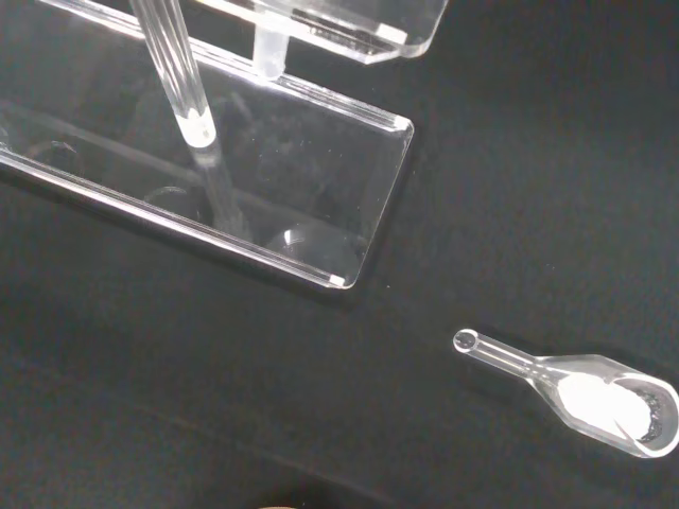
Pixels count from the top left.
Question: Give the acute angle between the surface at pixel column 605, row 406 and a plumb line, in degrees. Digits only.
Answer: 80

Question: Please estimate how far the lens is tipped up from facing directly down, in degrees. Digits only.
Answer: 15

